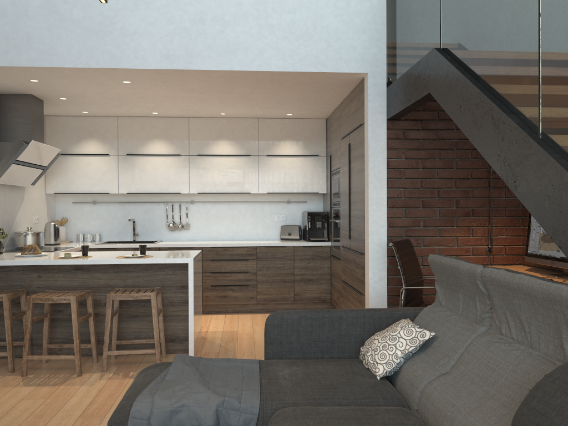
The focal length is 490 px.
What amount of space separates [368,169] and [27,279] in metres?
3.03

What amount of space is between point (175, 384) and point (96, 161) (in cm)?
439

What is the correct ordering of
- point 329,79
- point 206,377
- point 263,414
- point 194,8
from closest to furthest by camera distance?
point 263,414 → point 206,377 → point 194,8 → point 329,79

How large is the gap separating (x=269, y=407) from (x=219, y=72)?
2871 mm

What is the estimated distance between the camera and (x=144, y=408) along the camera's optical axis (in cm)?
210

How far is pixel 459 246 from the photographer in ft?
13.9

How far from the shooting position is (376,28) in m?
4.17

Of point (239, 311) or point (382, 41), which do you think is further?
point (239, 311)

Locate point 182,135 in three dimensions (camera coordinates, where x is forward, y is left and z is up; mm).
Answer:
(6092, 1254, 958)

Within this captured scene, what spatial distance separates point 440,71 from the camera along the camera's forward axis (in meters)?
3.03

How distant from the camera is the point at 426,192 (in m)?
4.21

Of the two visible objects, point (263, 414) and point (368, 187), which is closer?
point (263, 414)

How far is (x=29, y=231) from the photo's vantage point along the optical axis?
5.07 meters

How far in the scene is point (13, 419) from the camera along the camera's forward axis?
115 inches

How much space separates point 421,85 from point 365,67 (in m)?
0.91

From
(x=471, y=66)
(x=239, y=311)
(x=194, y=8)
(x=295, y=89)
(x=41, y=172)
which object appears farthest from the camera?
(x=239, y=311)

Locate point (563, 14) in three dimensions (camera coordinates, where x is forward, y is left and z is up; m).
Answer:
(1.93, -1.10, 0.78)

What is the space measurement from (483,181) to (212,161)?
3.23 m

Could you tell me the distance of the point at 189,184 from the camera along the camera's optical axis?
610 cm

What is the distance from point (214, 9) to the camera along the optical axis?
4.05m

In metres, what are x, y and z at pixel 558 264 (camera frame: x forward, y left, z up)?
(3.49, -1.95, -0.37)

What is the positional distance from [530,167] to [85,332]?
3.67 meters

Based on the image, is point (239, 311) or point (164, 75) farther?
point (239, 311)
